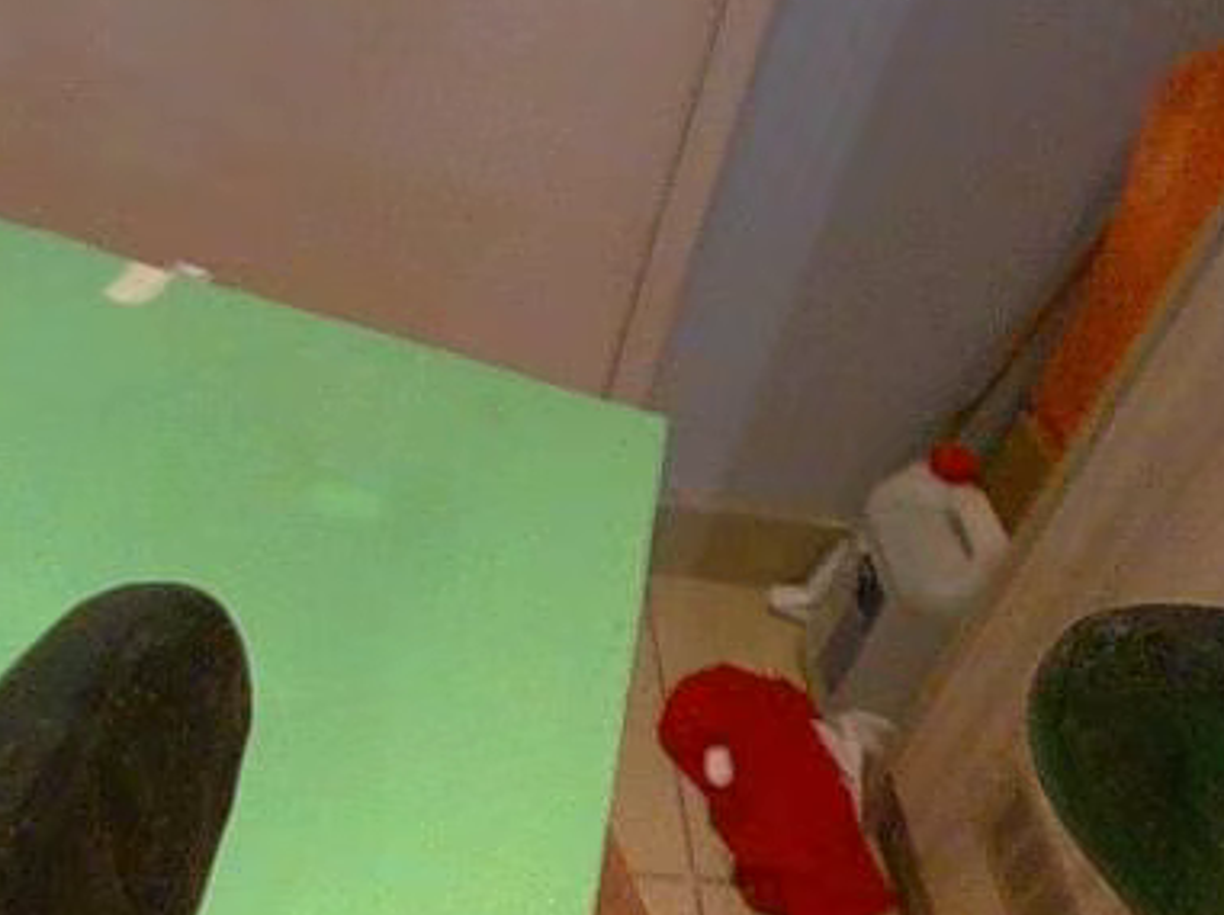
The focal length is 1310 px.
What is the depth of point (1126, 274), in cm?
93.5
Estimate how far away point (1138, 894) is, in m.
0.09
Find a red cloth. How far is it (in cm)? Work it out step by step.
Position in the image: (811, 871)
Edges: (718, 828), (836, 769)
Size in the image = sqrt((836 - 718)^2 + (828 - 769)^2) = 132 px
Physical size: about 11.0 cm
Distance = focal length * physical size / size in the image = 1310 * 11.0 / 132 = 109.2 cm
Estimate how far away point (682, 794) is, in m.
1.08
